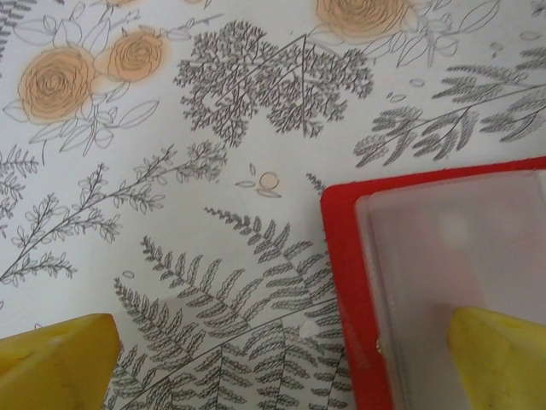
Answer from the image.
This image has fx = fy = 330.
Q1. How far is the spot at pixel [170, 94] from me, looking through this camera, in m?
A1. 0.15

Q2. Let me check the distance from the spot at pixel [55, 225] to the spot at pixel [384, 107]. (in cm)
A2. 15

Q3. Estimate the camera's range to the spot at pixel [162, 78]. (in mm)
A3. 151

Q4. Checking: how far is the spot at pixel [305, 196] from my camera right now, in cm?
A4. 13

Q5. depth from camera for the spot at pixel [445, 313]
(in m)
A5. 0.11

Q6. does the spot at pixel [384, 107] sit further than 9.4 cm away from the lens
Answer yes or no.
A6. yes

